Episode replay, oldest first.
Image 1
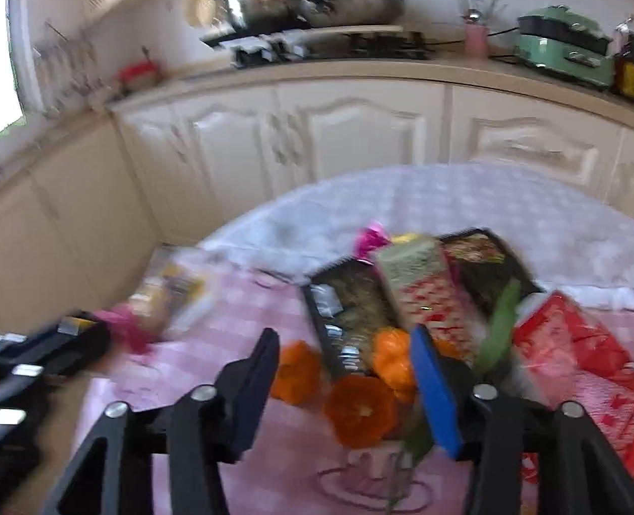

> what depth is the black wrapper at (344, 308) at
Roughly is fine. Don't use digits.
one hundred ninety-one millimetres
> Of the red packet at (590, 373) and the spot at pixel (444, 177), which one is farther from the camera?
the spot at pixel (444, 177)
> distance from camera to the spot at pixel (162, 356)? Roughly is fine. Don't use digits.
one hundred eighty-three millimetres
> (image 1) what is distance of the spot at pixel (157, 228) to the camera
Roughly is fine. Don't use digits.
one thousand three hundred fifty-eight millimetres
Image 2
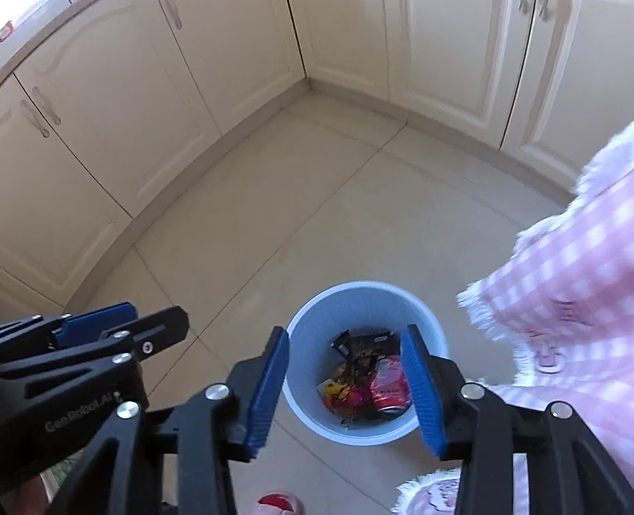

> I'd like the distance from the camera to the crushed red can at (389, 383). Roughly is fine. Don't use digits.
five hundred twenty-three millimetres
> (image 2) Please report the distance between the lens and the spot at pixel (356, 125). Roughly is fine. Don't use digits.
one thousand twenty-five millimetres
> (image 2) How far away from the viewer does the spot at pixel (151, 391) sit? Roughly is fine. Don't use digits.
seven hundred twenty millimetres
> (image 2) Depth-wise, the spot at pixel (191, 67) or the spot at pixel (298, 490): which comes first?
the spot at pixel (298, 490)
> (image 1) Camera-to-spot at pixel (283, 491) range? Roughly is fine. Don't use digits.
one hundred sixteen millimetres
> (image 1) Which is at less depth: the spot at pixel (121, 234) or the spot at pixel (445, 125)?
the spot at pixel (445, 125)
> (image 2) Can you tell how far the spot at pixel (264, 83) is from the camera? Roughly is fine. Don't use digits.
one thousand thirteen millimetres
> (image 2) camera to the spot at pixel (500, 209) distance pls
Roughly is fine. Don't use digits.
seven hundred fifty-nine millimetres
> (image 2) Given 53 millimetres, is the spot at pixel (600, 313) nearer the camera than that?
no
